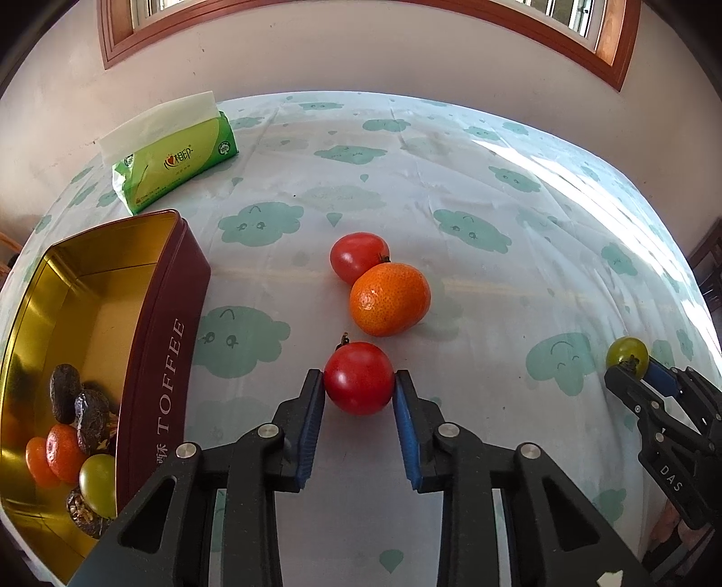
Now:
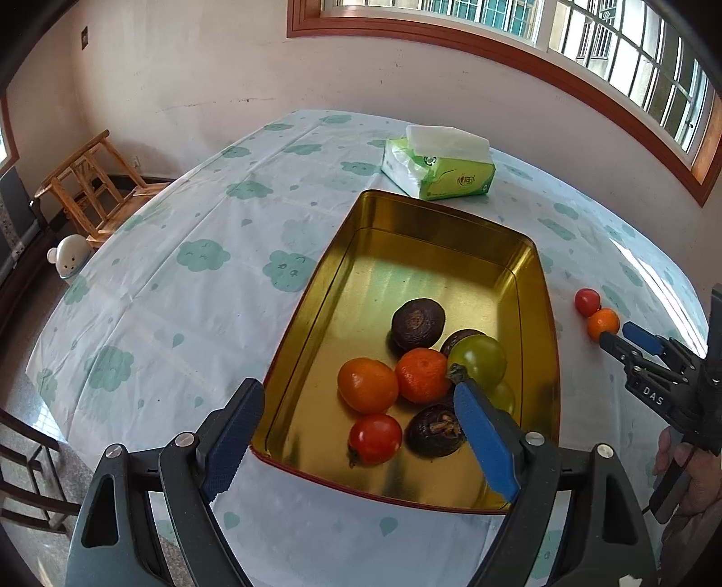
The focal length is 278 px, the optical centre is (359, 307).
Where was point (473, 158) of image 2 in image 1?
[180, 127]
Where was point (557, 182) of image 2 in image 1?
[390, 97]
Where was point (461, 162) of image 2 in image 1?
[164, 142]
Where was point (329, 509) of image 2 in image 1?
out of view
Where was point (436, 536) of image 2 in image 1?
out of view
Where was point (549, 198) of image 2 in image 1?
[360, 119]
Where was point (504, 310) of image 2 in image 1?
hidden
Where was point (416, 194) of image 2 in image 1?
[128, 207]
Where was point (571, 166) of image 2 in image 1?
[429, 80]
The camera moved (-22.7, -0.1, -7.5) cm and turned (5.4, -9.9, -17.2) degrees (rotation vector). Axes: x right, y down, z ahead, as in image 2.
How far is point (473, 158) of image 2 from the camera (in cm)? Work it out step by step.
Same point in image 1: (180, 127)
Lens distortion: too large to triangulate
Estimated depth: about 30.1 cm
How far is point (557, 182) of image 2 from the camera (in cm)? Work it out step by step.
Same point in image 1: (390, 97)
Lens distortion: too large to triangulate
Estimated depth: about 45.6 cm
